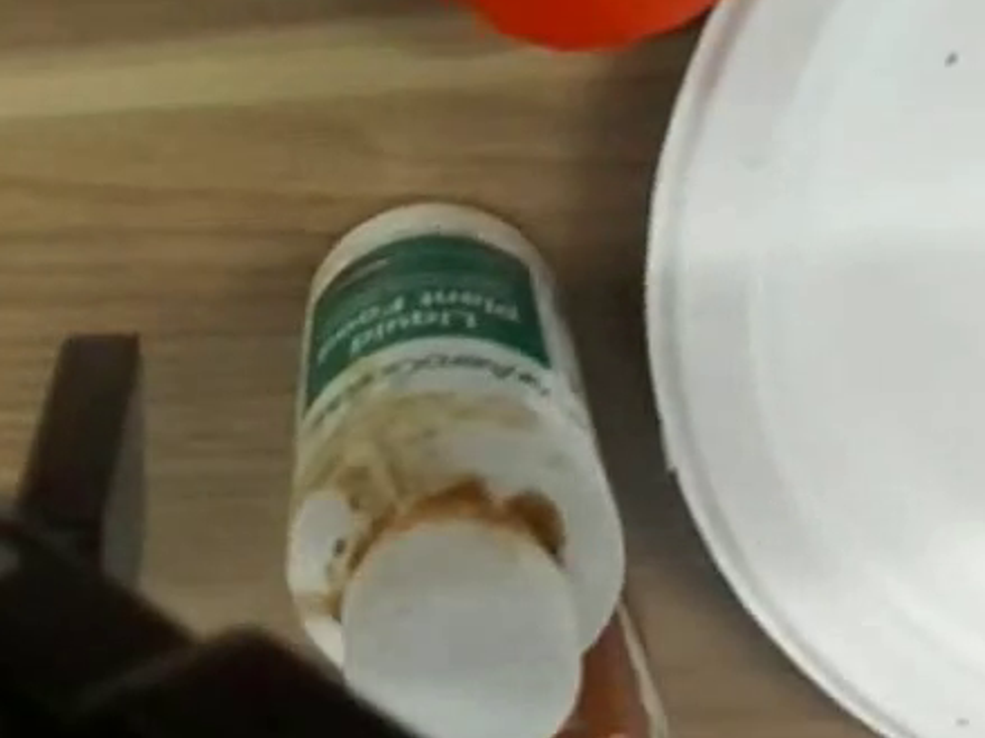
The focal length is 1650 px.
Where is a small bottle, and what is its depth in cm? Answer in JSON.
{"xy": [454, 510], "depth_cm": 18.7}
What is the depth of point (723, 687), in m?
0.297
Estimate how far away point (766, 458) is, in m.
0.270
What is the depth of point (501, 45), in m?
0.258
